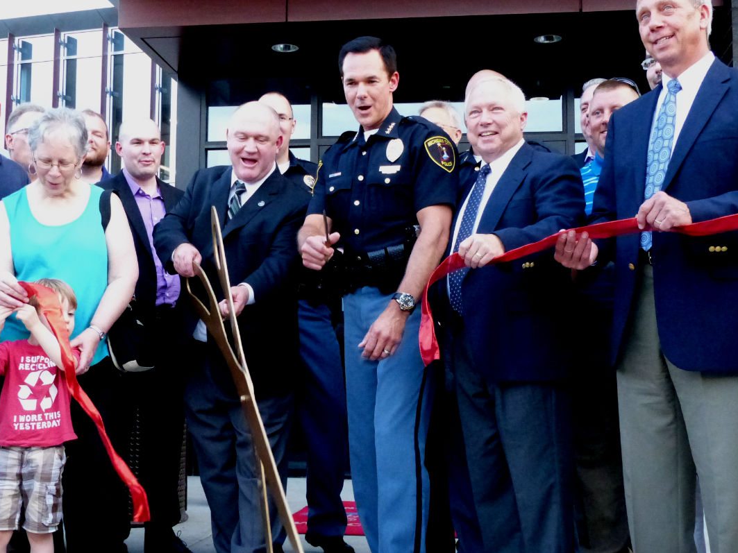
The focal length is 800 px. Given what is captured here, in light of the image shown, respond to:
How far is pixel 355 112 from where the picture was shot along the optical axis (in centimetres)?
272

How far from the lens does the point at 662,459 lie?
83.7 inches

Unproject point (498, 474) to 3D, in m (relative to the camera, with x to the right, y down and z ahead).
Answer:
(0.40, 0.62, 2.48)

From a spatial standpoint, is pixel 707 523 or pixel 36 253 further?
pixel 36 253

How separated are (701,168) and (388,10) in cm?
416

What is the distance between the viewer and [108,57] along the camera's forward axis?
16362 millimetres

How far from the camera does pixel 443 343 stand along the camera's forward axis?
2.63 meters

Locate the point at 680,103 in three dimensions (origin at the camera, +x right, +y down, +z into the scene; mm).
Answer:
(835, -466, 2153)

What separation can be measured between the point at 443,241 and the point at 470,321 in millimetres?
283

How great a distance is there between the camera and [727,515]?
1956mm

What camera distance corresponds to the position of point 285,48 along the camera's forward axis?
639 cm

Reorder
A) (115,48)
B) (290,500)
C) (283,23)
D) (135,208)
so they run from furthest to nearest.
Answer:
(115,48) → (283,23) → (290,500) → (135,208)

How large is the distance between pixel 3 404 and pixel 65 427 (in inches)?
8.0

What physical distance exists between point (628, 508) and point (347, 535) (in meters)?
1.85

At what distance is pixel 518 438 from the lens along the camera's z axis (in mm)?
2352

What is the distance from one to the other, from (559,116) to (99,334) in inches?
201

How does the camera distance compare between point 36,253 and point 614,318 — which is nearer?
point 614,318

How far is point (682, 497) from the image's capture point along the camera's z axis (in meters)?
2.12

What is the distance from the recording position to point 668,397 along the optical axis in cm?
211

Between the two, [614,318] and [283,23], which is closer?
[614,318]

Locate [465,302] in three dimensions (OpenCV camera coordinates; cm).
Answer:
(30, 8, 248)

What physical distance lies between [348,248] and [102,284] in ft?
2.85

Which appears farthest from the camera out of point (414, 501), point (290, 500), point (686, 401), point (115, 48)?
point (115, 48)
